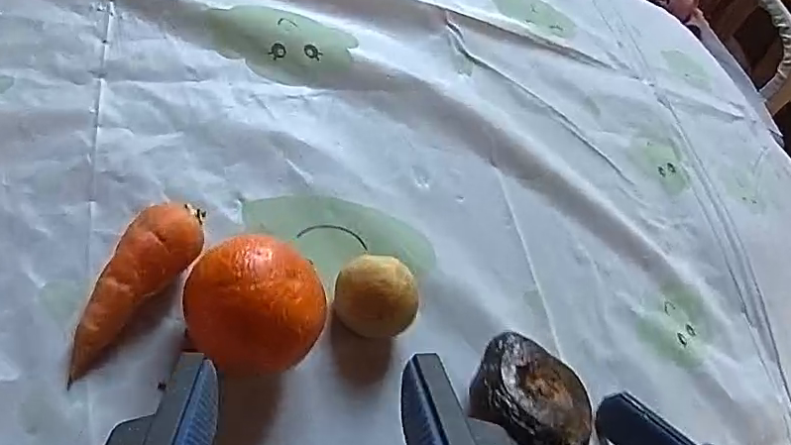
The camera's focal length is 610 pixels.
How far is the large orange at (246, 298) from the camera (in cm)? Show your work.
Actual size ~ 3.7 cm
Edge pixels: (202, 254), (303, 356)
Size in the image = sqrt((303 - 202)**2 + (356 - 254)**2) = 144 px
Distance from the camera = focal length * actual size / size in the image = 610 * 3.7 / 144 = 15.7 cm
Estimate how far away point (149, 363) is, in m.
0.16
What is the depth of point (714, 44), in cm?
107.1
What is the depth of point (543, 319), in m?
0.22
